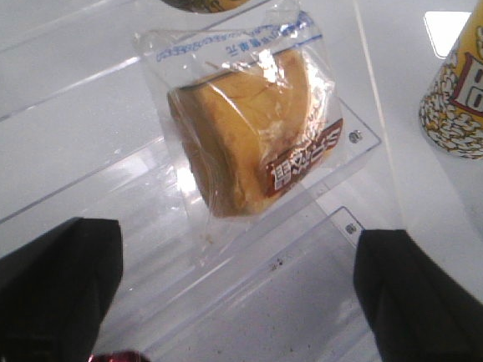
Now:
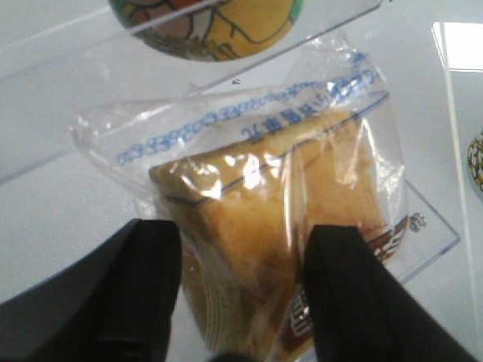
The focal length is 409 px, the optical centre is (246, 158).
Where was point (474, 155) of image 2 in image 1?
[422, 107]
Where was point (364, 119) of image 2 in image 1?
[304, 47]
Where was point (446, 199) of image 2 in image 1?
[400, 143]
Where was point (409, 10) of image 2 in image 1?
out of view
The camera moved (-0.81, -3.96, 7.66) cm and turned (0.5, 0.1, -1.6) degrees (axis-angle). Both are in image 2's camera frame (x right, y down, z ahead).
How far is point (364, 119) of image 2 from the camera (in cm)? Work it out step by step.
Match in image 1: (304, 47)
Lens distortion: small
With the camera's turn undone = (304, 47) rotated by (-0.5, -0.1, 1.6) degrees = (306, 52)
Disparity in y = 52 - 119 = -67 px
Pixels from centre = 52 - 158 = -106 px
Depth = (focal length * move down - pixels from centre * move ahead) / disparity = (409 * (-3.96) - (-106) * 7.66) / (-67) = (-1619.64 - (-811.96)) / (-67) = -807.68 / (-67) = 12.1 cm
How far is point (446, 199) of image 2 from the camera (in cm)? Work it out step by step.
Match in image 1: (400, 143)
Lens distortion: small
With the camera's turn undone = (400, 143) rotated by (-0.5, -0.1, 1.6) degrees = (399, 151)
Disparity in y = 151 - 199 = -48 px
Pixels from centre = 151 - 158 = -7 px
Depth = (focal length * move down - pixels from centre * move ahead) / disparity = (409 * (-3.96) - (-7) * 7.66) / (-48) = (-1619.64 - (-53.62)) / (-48) = -1566.02 / (-48) = 32.6 cm
